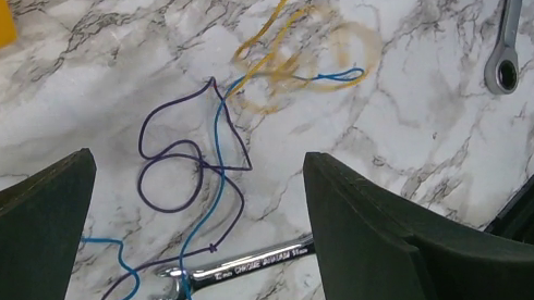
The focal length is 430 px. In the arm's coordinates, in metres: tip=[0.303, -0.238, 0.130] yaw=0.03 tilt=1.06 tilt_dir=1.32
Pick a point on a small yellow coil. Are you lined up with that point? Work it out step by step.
Small yellow coil: at (285, 66)
Where the gripper would land if lowered vertically: (126, 163)
Gap right in the picture ≈ 0.110 m
Gap up in the picture ≈ 0.067 m
Picture right, in the arm's axes = (cos(yaw), sin(yaw)) = (cos(0.03), sin(0.03)) = (1.000, 0.030)
Picture up, in the arm's axes = (-sin(yaw), cos(yaw)) = (-0.030, 1.000)
Move = gap right * picture right + gap up * picture up = 0.110 * (1.000, 0.030) + 0.067 * (-0.030, 1.000) = (0.108, 0.070) m
Goal = tip + move = (0.303, -0.238) + (0.108, 0.070) = (0.411, -0.168) m
Distance to move = sqrt(0.108^2 + 0.070^2) = 0.129 m
Lined up (within 0.02 m)? 0.129 >= 0.02, so no
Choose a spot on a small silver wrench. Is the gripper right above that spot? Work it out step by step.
Small silver wrench: at (239, 263)
Where the gripper would land if lowered vertically: (126, 163)
Gap right in the picture ≈ 0.074 m
Gap up in the picture ≈ -0.065 m
Picture right, in the arm's axes = (cos(yaw), sin(yaw)) = (cos(0.03), sin(0.03)) = (1.000, 0.030)
Picture up, in the arm's axes = (-sin(yaw), cos(yaw)) = (-0.030, 1.000)
Move = gap right * picture right + gap up * picture up = 0.074 * (1.000, 0.030) + (-0.065) * (-0.030, 1.000) = (0.076, -0.063) m
Goal = tip + move = (0.303, -0.238) + (0.076, -0.063) = (0.379, -0.301) m
Distance to move = sqrt(0.076^2 + (-0.063)^2) = 0.099 m
Lined up (within 0.02 m)? 0.099 >= 0.02, so no
